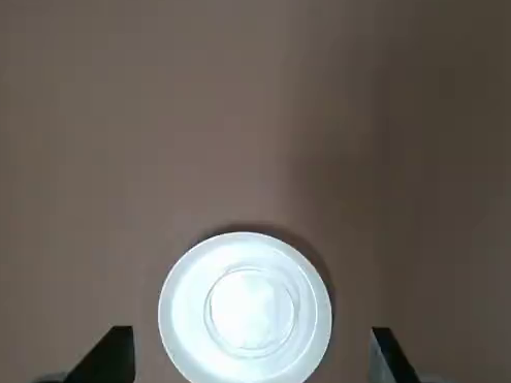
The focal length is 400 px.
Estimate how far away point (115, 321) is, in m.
0.452
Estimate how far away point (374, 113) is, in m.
0.422
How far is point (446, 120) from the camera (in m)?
0.418
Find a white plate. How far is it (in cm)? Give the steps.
Position in the image: (245, 304)
Endpoints: (158, 317), (330, 317)
Span in the image = 330 - 158 = 172 px
Actual span ≈ 18.7 cm
Distance from the camera = focal length × actual span / span in the image = 400 × 18.7 / 172 = 43.5 cm
